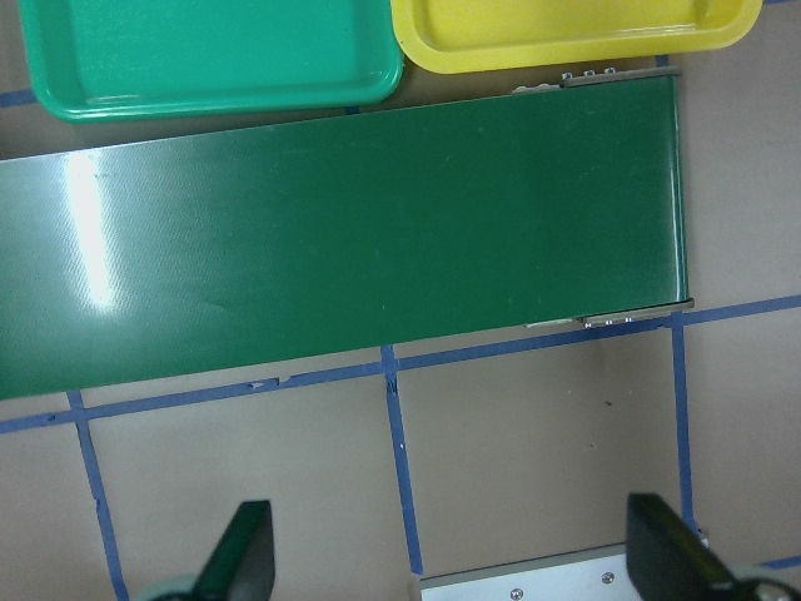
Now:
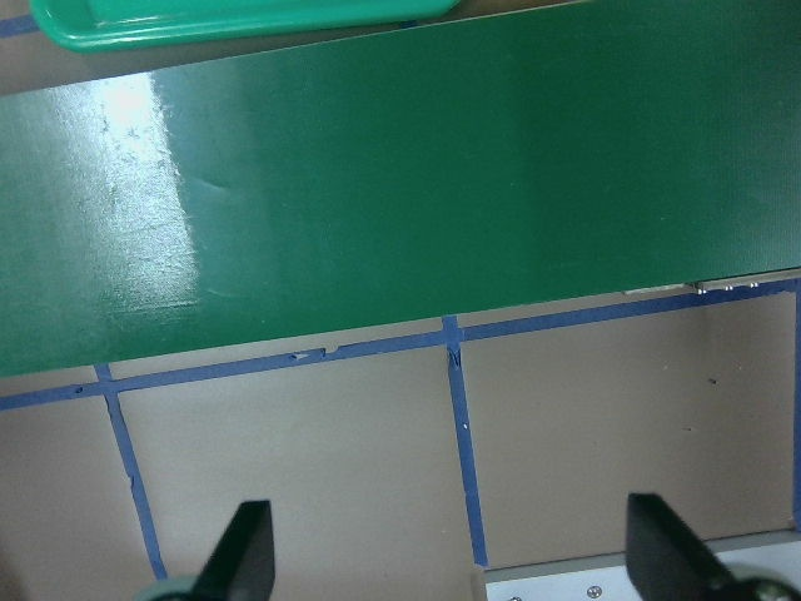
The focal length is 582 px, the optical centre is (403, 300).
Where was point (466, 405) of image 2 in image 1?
[402, 427]
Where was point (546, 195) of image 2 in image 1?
[460, 248]
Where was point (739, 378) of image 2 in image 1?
[630, 401]
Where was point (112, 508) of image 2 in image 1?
[76, 530]
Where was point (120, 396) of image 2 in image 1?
[90, 423]
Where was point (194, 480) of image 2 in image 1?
[156, 500]
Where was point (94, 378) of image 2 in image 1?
[67, 407]
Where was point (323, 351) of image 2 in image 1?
[277, 380]
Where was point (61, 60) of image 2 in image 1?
[53, 129]
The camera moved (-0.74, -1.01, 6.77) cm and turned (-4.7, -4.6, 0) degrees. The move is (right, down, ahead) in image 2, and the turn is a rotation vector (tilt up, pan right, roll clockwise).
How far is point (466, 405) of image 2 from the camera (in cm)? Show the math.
Match in image 1: (402, 427)
Lens distortion: small
Without the rotation = (402, 427) rotated by (4.7, 4.6, 0) degrees = (449, 378)
Shift in y = 378 − 405 = -27 px
Pixels from centre = 378 − 300 = 78 px
Depth = (focal length × move down − pixels from centre × move ahead) ÷ shift = (582 × (-1.01) − 78 × 6.77) ÷ (-27) = (-587.82 − 528.06) ÷ (-27) = -1115.88 ÷ (-27) = 41.3 cm
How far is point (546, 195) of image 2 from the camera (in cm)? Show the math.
Match in image 1: (460, 248)
Lens distortion: small
Without the rotation = (460, 248) rotated by (4.7, 4.6, 0) degrees = (509, 199)
Shift in x = 509 − 546 = -37 px
Pixels from centre = 509 − 403 = 106 px
Depth = (focal length × move right − pixels from centre × move ahead) ÷ shift = (582 × (-0.74) − 106 × 6.77) ÷ (-37) = (-430.68 − 717.62) ÷ (-37) = -1148.3 ÷ (-37) = 31.0 cm
